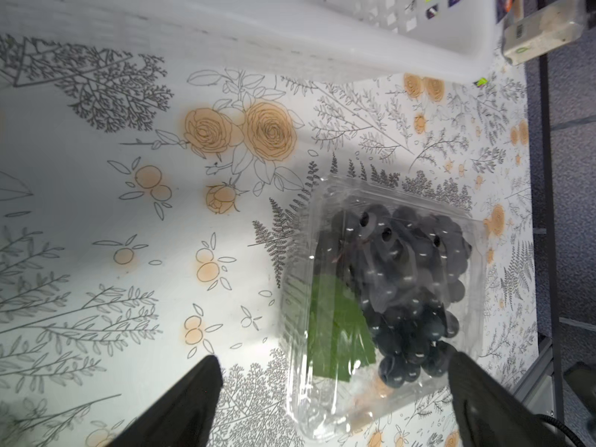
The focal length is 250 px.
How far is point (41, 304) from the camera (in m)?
0.118
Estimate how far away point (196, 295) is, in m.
0.154
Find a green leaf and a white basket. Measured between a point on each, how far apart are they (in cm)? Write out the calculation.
Green leaf: at (341, 345), depth: about 14.4 cm
White basket: at (336, 41), depth: about 8.5 cm
Offset across the image: about 12.4 cm
Depth offset = 14.4 - 8.5 = 5.9 cm
Straight-line distance = sqrt(offset across the image^2 + depth offset^2) = sqrt(12.4^2 + 5.9^2) = 13.7 cm
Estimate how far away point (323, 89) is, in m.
0.205
